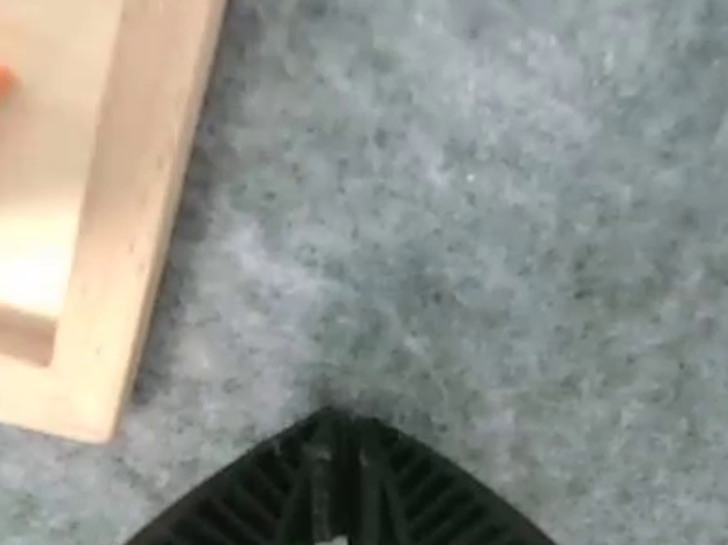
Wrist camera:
Work out how far the square wooden tray seen at (159, 173) is from the camera's viewpoint. Round it. -> Around 0.10m.
The spot at (537, 177) and the spot at (174, 71): distance? Round it. -> 0.05m
If I'm looking through this camera, how far away is the spot at (174, 71)? Round it. -> Close to 0.10m.
Could you estimate how far the spot at (689, 365) is from the camera? Round it. -> 0.11m from the camera.
From the camera, how far is the spot at (388, 227)? Round it. -> 0.11m or so.
Distance of the square wooden tray seen at (159, 173) relative to the spot at (507, 426)? Round it. -> Close to 0.06m.
What depth does the camera see the spot at (537, 177) at? Round it. -> Roughly 0.11m.
Tell me the distance from the viewpoint to the spot at (507, 426). Round it. -> I'd say 0.12m.
